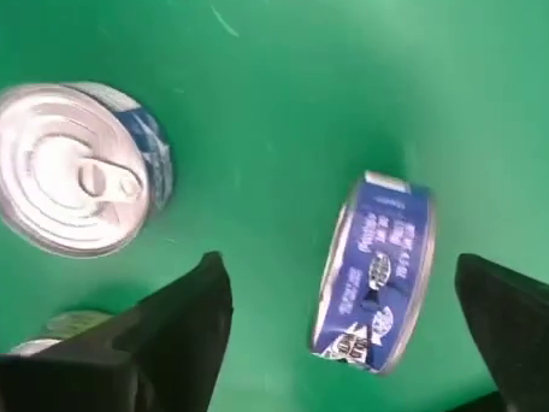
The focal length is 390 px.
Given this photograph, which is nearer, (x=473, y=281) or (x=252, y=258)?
(x=473, y=281)

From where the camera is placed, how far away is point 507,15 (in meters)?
0.16

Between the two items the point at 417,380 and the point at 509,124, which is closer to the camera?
the point at 509,124

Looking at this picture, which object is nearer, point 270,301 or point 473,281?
point 473,281

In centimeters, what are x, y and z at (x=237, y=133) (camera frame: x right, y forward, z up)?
(-1.8, 20.7, 3.8)

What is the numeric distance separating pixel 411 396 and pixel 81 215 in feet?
0.73

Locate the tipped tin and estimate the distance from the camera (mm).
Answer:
[372, 272], 116 mm

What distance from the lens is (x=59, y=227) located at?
7.86 inches

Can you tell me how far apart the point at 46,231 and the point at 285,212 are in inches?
4.64

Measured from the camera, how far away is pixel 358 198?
4.93 inches

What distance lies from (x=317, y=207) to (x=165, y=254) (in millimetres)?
97

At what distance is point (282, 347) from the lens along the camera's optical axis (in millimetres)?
250

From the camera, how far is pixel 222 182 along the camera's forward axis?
0.22 meters

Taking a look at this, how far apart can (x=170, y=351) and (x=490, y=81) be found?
7.00 inches

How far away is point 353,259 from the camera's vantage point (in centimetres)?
11.8

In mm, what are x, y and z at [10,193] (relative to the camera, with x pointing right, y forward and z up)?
(-124, 197, 6)

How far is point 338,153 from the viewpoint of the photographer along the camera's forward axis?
20.0cm

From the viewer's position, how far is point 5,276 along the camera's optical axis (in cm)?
26.9
